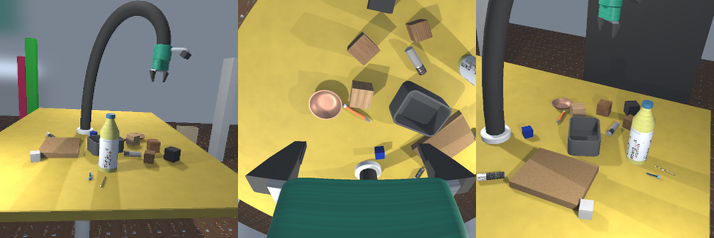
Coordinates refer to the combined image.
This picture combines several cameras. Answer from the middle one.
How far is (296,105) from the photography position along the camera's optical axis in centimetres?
45.3

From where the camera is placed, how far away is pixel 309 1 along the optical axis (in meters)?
0.312

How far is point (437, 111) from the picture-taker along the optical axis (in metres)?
0.471

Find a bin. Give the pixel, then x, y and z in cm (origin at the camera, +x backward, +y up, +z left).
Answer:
[419,109], at (-46.7, 2.6, -16.8)

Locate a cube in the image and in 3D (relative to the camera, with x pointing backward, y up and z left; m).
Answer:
(361, 95), at (-0.390, 0.052, -0.010)

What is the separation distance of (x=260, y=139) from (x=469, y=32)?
669mm

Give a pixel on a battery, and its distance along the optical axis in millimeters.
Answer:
(415, 61), 374 millimeters

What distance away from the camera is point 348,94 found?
1.443 feet

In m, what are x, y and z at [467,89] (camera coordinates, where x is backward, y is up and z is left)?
(-0.437, 0.083, -0.312)

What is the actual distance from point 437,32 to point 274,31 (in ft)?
1.217

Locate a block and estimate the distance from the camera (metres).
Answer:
[362, 48], 0.334 metres

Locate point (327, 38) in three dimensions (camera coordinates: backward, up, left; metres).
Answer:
(-0.361, 0.176, 0.064)

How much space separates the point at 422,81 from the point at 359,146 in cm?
26.2

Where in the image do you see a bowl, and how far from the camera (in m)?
(325,105), 0.450 m

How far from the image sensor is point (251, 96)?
430mm

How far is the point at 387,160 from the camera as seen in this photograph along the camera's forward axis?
0.577 metres

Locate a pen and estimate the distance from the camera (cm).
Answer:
(355, 112), 45.8 cm

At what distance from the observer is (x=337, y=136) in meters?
0.514

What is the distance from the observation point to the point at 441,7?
32.0 cm

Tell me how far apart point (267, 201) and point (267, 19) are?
0.788 metres
